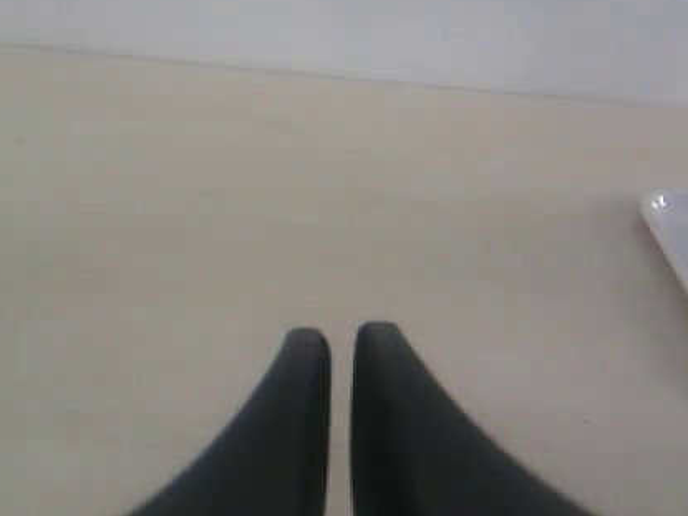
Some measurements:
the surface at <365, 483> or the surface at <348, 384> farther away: The surface at <348, 384>.
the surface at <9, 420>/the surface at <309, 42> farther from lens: The surface at <309, 42>.
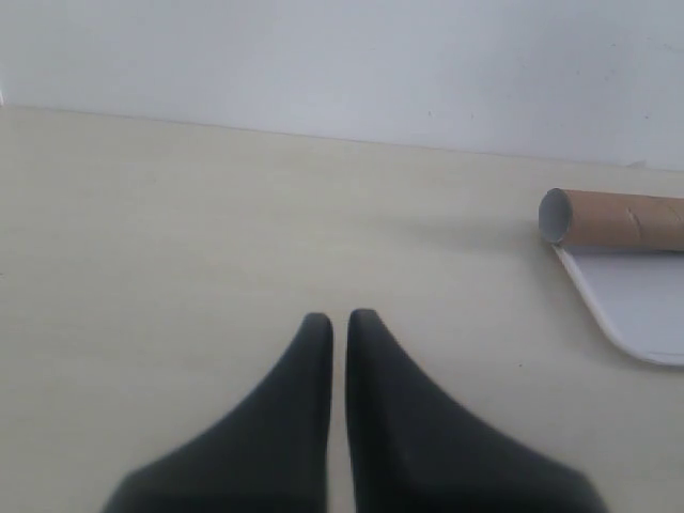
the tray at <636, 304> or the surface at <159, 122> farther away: The surface at <159, 122>.
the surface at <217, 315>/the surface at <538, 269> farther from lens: The surface at <538, 269>.
